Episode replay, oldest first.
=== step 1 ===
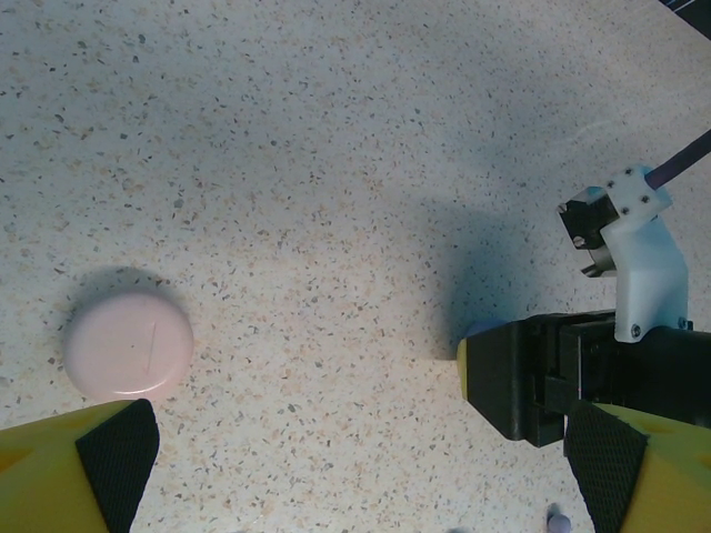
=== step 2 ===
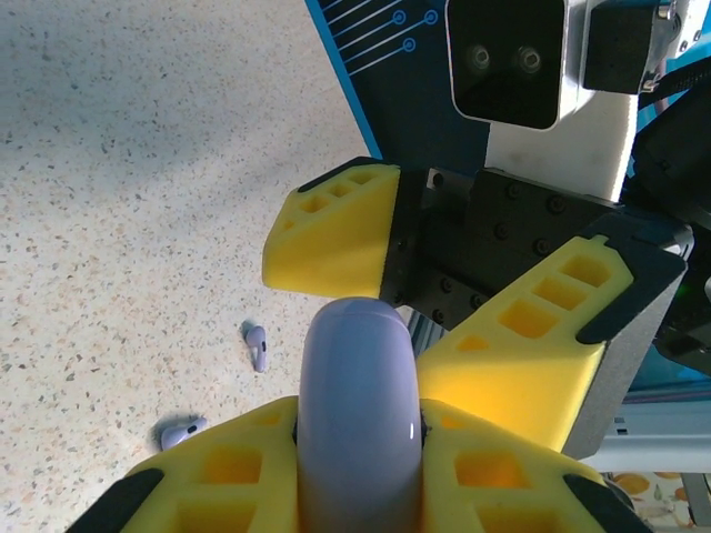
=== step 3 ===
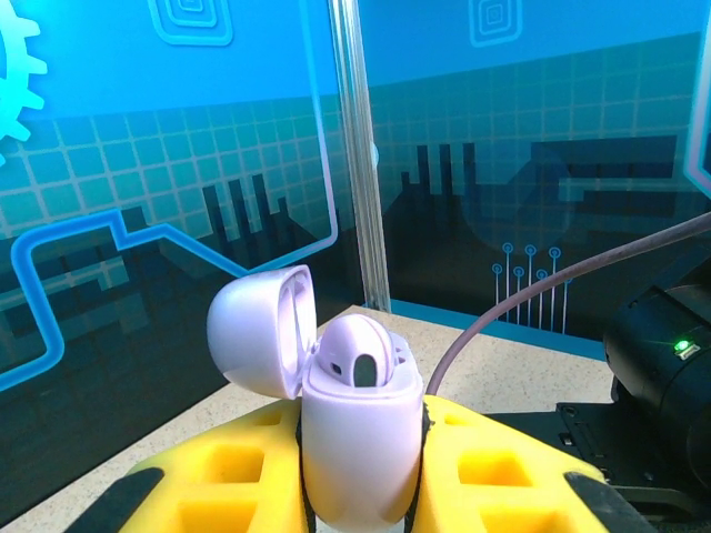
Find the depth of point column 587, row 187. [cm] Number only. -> 60.0
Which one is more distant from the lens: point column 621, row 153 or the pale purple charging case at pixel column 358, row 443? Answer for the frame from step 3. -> point column 621, row 153
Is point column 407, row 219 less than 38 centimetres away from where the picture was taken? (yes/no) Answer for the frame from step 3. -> no
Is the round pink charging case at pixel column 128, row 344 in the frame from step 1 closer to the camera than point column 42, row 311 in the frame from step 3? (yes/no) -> yes
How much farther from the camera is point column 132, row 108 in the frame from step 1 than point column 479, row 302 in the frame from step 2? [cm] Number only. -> 3.7
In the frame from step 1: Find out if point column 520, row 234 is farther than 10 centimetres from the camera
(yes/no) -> yes
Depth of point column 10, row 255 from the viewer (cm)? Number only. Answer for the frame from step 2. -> 19.4
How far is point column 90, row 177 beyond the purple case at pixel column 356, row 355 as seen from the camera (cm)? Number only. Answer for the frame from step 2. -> 16.8
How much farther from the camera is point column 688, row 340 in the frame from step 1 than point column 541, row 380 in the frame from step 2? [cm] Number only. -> 8.4
